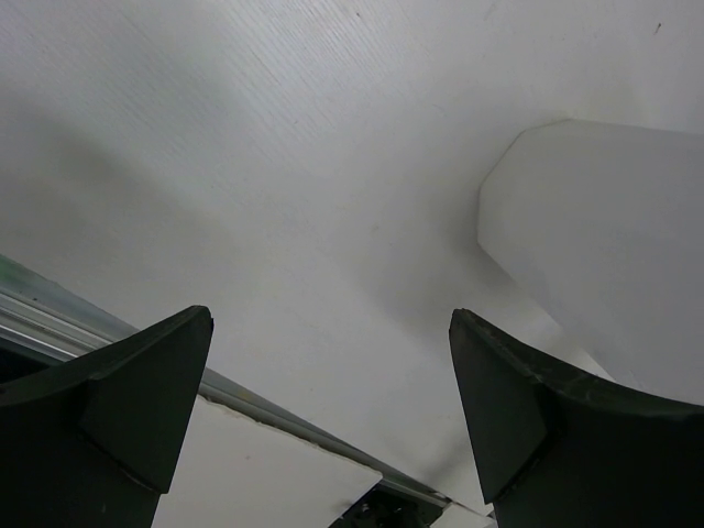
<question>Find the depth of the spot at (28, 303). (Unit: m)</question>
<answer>0.320 m</answer>
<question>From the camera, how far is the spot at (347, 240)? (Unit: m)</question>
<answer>0.392 m</answer>
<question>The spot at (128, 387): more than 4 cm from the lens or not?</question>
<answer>Yes</answer>
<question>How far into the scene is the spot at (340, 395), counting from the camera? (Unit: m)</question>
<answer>0.490 m</answer>
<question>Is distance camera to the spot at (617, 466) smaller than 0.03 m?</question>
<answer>No</answer>
